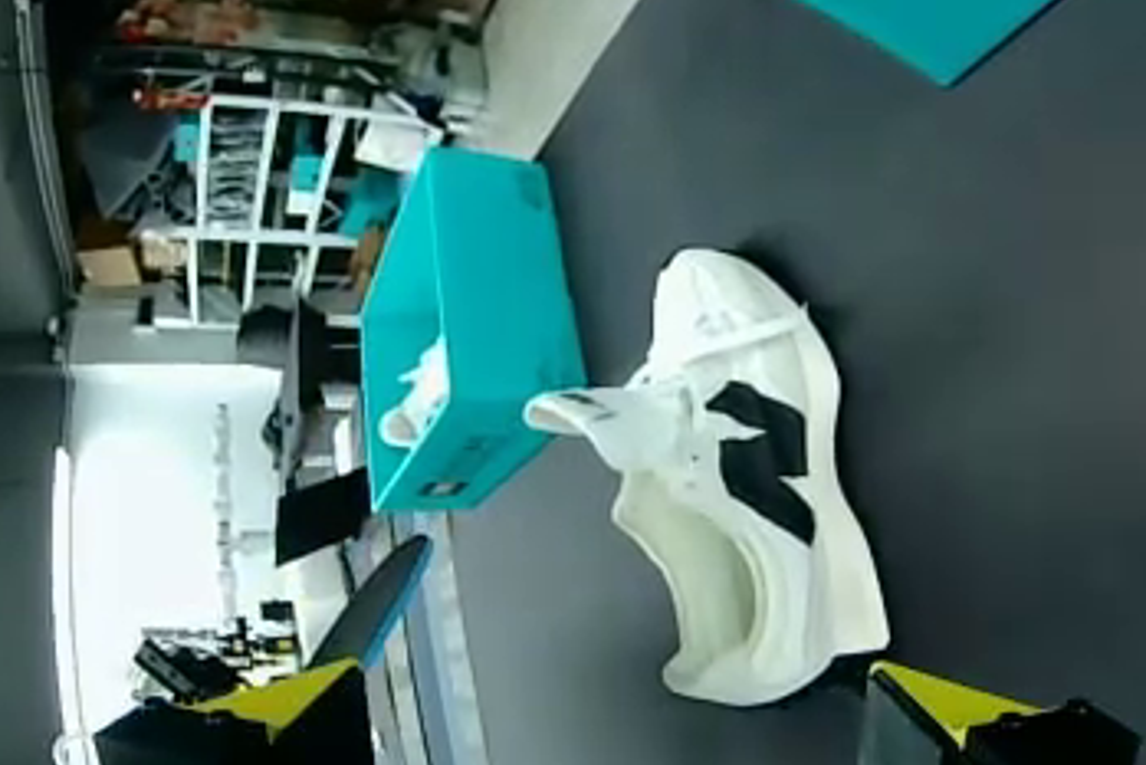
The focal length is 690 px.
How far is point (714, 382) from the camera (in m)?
0.392
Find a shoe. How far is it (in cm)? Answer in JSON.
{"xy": [717, 435], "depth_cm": 37.4}
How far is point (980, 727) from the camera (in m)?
0.075
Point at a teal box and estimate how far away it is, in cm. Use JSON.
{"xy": [471, 270], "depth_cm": 63.8}
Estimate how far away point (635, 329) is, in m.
0.587
